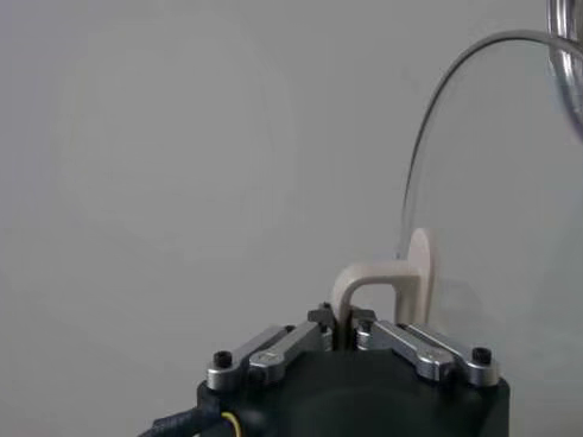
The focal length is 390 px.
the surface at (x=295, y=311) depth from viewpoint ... 64 cm.
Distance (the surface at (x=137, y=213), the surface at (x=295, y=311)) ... 31 cm.
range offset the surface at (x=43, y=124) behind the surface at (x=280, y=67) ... 10 cm.
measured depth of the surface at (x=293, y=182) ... 59 cm.
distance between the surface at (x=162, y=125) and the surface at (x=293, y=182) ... 22 cm.
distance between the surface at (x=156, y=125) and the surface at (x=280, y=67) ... 22 cm.
